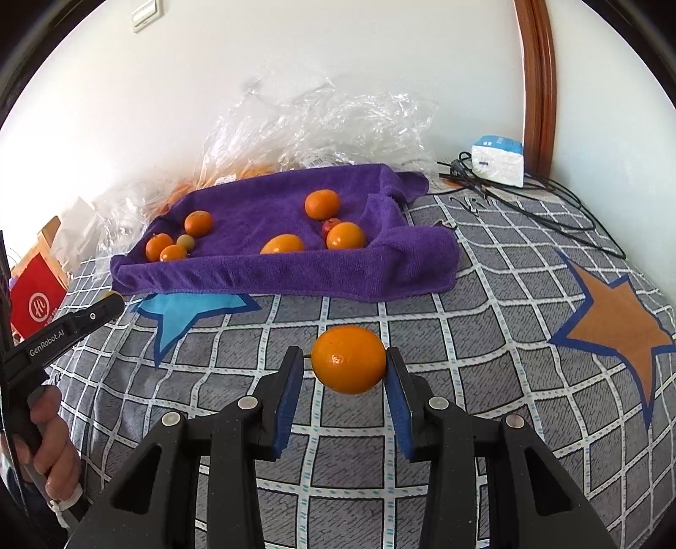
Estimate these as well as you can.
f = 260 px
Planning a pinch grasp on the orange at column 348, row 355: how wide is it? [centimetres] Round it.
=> 3 centimetres, roughly.
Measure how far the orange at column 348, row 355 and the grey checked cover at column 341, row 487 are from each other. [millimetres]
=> Straight line: 73 millimetres.
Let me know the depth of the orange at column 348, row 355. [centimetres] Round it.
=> Roughly 10 centimetres from the viewpoint.
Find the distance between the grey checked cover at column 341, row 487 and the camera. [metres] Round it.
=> Roughly 0.10 metres.
